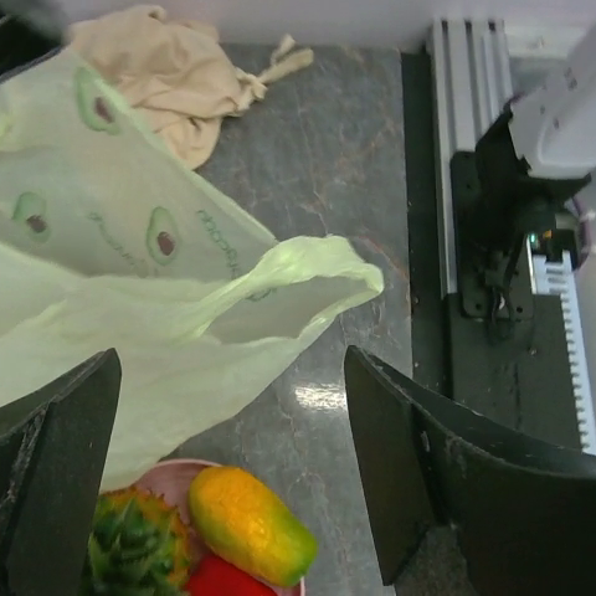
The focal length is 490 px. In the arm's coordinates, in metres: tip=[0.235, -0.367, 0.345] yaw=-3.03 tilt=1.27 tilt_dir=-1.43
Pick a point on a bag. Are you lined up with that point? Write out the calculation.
Bag: at (40, 236)
Where the gripper would land if lowered straight down: (265, 454)
Error right in the picture ~ -0.220 m
Error up in the picture ~ 0.207 m
Picture right, in the arm's axes = (cos(yaw), sin(yaw)) = (cos(-3.03), sin(-3.03)) = (-0.994, -0.111)
Picture up, in the arm's axes = (-sin(yaw), cos(yaw)) = (0.111, -0.994)
Move = error right * picture right + error up * picture up = -0.220 * (-0.994, -0.111) + 0.207 * (0.111, -0.994) = (0.242, -0.181) m
Target = tip + move = (0.235, -0.367) + (0.242, -0.181) = (0.477, -0.548) m
Length of the move = sqrt(0.242**2 + (-0.181)**2) = 0.302 m
Lined up (within 0.02 m)? 0.302 >= 0.02, so no
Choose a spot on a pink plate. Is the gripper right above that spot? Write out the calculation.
Pink plate: at (170, 478)
Where the gripper would land if lowered straight down: (265, 454)
Error right in the picture ~ -0.084 m
Error up in the picture ~ -0.022 m
Picture right, in the arm's axes = (cos(yaw), sin(yaw)) = (cos(-3.03), sin(-3.03)) = (-0.994, -0.111)
Picture up, in the arm's axes = (-sin(yaw), cos(yaw)) = (0.111, -0.994)
Move = error right * picture right + error up * picture up = -0.084 * (-0.994, -0.111) + (-0.022) * (0.111, -0.994) = (0.081, 0.031) m
Target = tip + move = (0.235, -0.367) + (0.081, 0.031) = (0.316, -0.336) m
Length of the move = sqrt(0.081**2 + 0.031**2) = 0.087 m
Lined up (within 0.02 m)? 0.087 >= 0.02, so no
